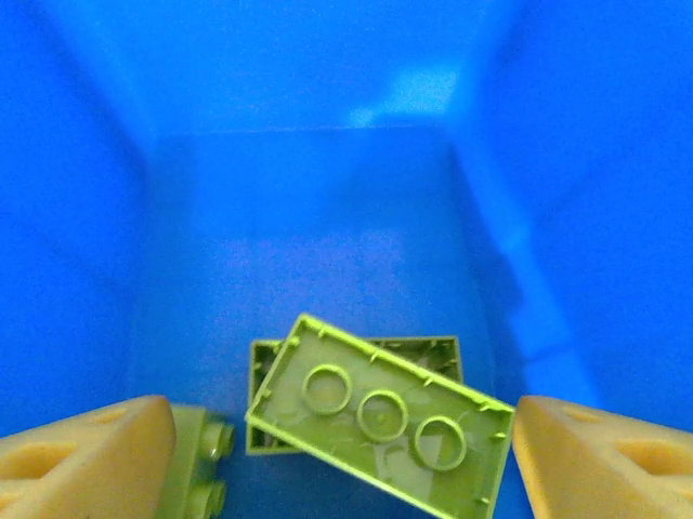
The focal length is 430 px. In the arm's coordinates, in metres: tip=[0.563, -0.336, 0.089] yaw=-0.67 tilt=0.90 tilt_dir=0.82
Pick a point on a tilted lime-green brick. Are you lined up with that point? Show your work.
Tilted lime-green brick: at (379, 416)
Spot straight below the gripper: (335, 428)
Offset right in the image ≈ 0.012 m
Offset up in the image ≈ 0.003 m
Image right, in the arm's axes = (cos(yaw), sin(yaw)) = (cos(-0.67), sin(-0.67)) = (0.784, -0.621)
Image up, in the arm's axes = (-sin(yaw), cos(yaw)) = (0.621, 0.784)
Move = offset right × image right + offset up × image up = 0.012 × (0.784, -0.621) + 0.003 × (0.621, 0.784) = (0.011, -0.005) m
New position = tip + move = (0.563, -0.336) + (0.011, -0.005) = (0.574, -0.341) m
Length of the move = √(0.011² + (-0.005)²) = 0.012 m
Lined up (within 0.02 m)? 0.012 < 0.02, so yes
